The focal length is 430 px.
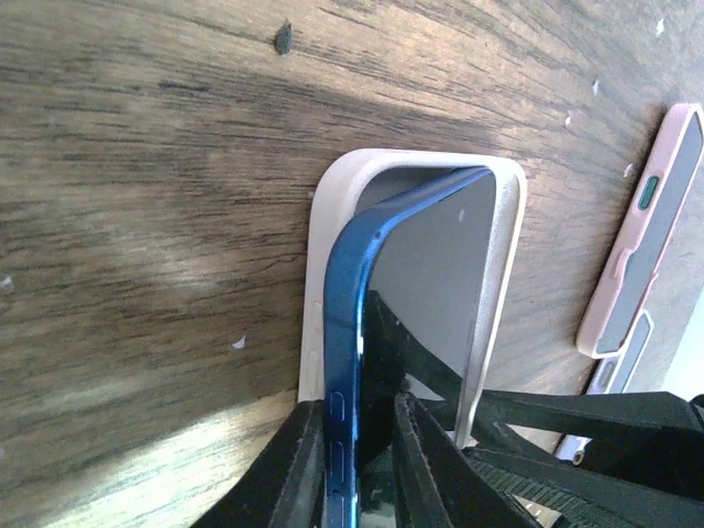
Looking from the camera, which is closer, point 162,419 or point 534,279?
point 162,419

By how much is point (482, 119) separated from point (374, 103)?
45 mm

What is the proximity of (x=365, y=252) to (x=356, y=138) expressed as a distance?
0.110 ft

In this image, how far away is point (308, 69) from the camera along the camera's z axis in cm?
8.4

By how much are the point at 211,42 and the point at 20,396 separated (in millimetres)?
65

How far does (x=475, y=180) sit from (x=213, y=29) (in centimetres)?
7.8

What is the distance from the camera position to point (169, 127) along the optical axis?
0.230 ft

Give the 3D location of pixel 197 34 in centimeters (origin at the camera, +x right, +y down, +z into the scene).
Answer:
(-2.6, -3.7, 6.9)

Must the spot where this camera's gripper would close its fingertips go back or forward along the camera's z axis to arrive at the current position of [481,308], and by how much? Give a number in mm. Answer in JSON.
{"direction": "forward", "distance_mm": 60}

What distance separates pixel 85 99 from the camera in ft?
0.201

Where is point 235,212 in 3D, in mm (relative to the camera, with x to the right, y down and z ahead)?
(-23, -11, 83)

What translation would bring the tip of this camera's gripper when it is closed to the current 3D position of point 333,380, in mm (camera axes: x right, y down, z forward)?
(-5, -14, -15)

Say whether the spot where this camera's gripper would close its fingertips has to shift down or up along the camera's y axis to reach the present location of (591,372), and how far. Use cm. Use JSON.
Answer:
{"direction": "down", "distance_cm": 4.0}

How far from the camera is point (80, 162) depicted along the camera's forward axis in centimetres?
6.3

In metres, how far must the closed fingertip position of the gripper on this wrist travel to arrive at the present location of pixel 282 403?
0.023

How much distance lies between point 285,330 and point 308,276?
0.014 m

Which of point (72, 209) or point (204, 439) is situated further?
point (204, 439)

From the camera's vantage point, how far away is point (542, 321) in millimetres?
211

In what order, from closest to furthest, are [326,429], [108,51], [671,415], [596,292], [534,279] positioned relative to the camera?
[108,51]
[326,429]
[671,415]
[534,279]
[596,292]

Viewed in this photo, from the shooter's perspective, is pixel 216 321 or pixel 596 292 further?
pixel 596 292

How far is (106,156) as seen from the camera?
2.56 inches

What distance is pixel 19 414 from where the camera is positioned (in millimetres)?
68

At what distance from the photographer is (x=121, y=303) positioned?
0.073 meters

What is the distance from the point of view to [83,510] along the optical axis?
0.263ft

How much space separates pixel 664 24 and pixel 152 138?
240 millimetres

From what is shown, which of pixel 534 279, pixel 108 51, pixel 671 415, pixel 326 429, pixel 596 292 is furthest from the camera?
pixel 596 292

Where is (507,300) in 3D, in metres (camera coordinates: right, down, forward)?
(0.062, 0.014, 0.176)
